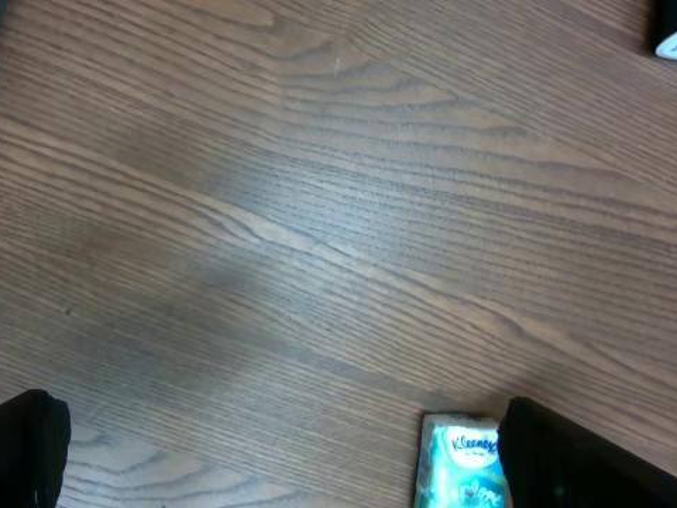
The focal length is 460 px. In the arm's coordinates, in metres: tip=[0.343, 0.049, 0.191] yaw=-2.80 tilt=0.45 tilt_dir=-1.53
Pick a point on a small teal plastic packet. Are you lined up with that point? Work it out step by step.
Small teal plastic packet: pixel (461, 480)
Spot straight below the gripper: (234, 300)
Gap right in the image: about 0.143 m
Gap up in the image: about -0.114 m
Image right, in the arm's axes = (cos(yaw), sin(yaw)) = (cos(-2.80), sin(-2.80)) = (-0.942, -0.335)
Image up, in the arm's axes = (-sin(yaw), cos(yaw)) = (0.335, -0.942)
Move = gap right * image right + gap up * image up = 0.143 * (-0.942, -0.335) + (-0.114) * (0.335, -0.942) = (-0.173, 0.059) m
Target = tip + move = (0.343, 0.049) + (-0.173, 0.059) = (0.170, 0.108) m
Distance to move = sqrt((-0.173)^2 + 0.059^2) = 0.183 m
Lined up (within 0.02 m)? 0.183 >= 0.02, so no
